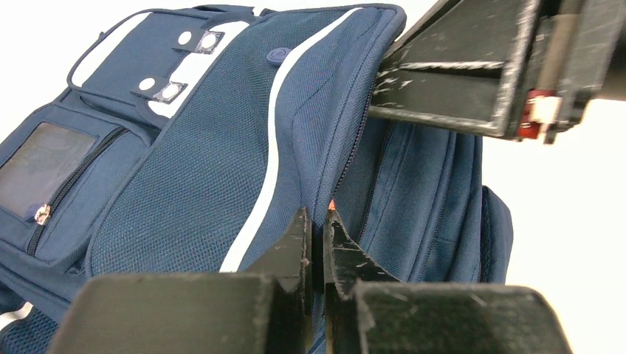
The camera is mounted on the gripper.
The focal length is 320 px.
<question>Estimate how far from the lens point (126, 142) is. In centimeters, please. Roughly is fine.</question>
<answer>25</answer>
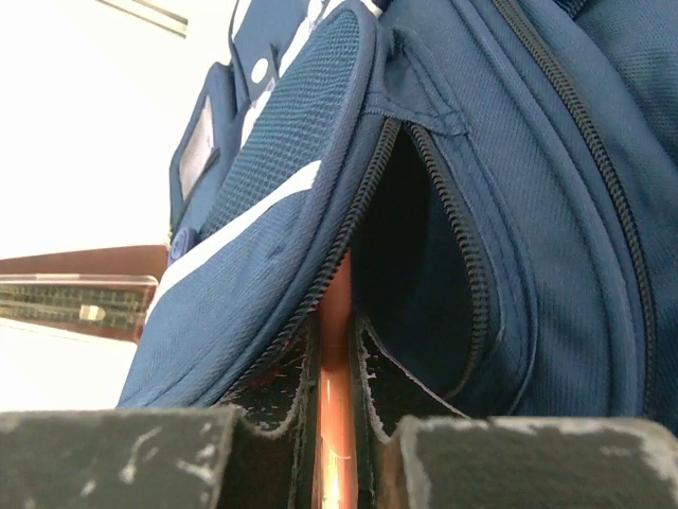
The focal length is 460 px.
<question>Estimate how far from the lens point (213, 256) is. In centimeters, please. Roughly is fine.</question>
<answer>13</answer>
